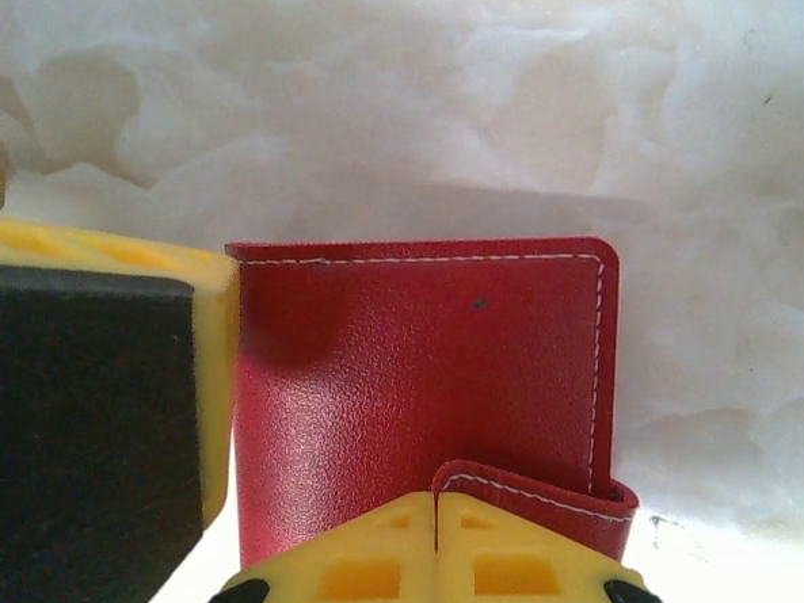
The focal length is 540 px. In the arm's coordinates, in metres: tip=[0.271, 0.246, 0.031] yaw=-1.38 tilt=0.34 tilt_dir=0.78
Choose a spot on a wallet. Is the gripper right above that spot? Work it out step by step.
Wallet: pixel (406, 380)
Where the gripper would land: (457, 463)
Offset right in the picture ≈ -0.006 m
Offset up in the picture ≈ 0.023 m
Picture right, in the arm's axes = (cos(yaw), sin(yaw)) = (cos(-1.38), sin(-1.38)) = (0.190, -0.982)
Picture up, in the arm's axes = (-sin(yaw), cos(yaw)) = (0.982, 0.190)
Move = offset right · picture right + offset up · picture up = -0.006 · (0.190, -0.982) + 0.023 · (0.982, 0.190) = (0.021, 0.010) m
Goal = tip + move = (0.271, 0.246) + (0.021, 0.010) = (0.292, 0.256) m
Length of the move = √(0.021² + 0.010²) = 0.023 m
Lined up (within 0.02 m)? 0.023 ≥ 0.02, so no
